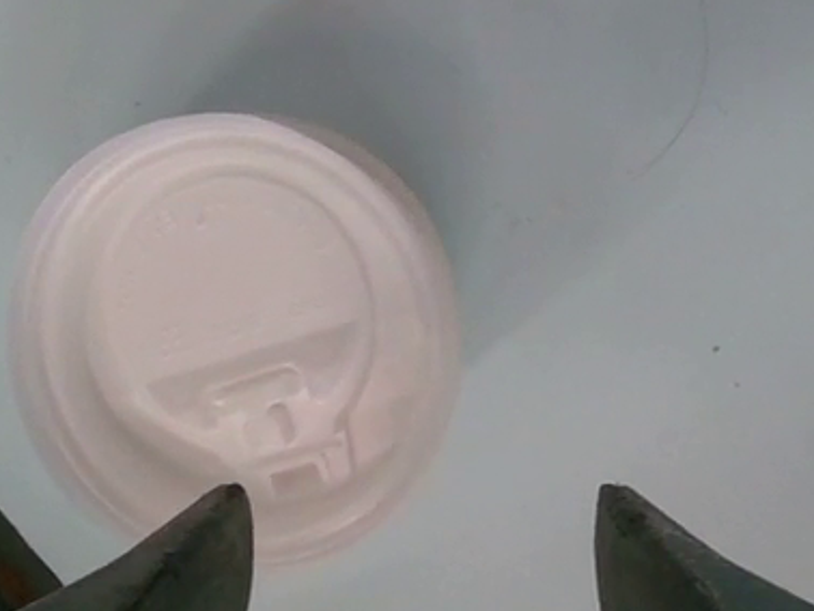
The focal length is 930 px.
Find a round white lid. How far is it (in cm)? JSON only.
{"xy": [233, 328], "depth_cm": 18.9}
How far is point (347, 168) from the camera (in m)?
0.18
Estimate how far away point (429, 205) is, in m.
0.23
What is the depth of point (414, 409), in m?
0.20
